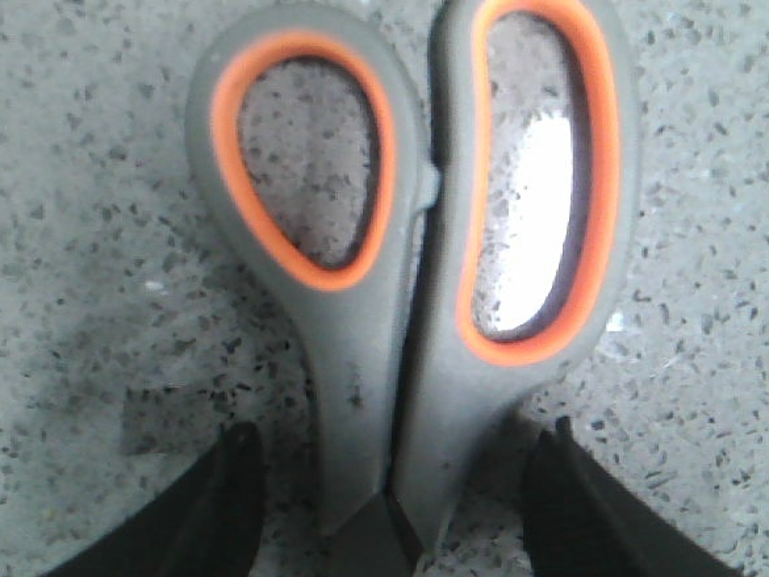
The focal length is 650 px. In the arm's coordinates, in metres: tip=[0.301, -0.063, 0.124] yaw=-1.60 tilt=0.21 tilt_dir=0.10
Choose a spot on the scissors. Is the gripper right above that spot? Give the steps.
Scissors: pixel (414, 387)
Spot straight below the gripper: (394, 473)
Offset right in the image: about 0.003 m
Offset up in the image: about 0.016 m
Image right, in the arm's axes = (cos(yaw), sin(yaw)) = (cos(-1.60), sin(-1.60)) = (-0.029, -1.000)
Image up, in the arm's axes = (-sin(yaw), cos(yaw)) = (1.000, -0.029)
Move = offset right * image right + offset up * image up = 0.003 * (-0.029, -1.000) + 0.016 * (1.000, -0.029) = (0.016, -0.003) m
New position = tip + move = (0.301, -0.063) + (0.016, -0.003) = (0.317, -0.066) m
Length of the move = sqrt(0.016^2 + (-0.003)^2) = 0.016 m
Lined up (within 0.02 m)? 0.016 < 0.02, so yes
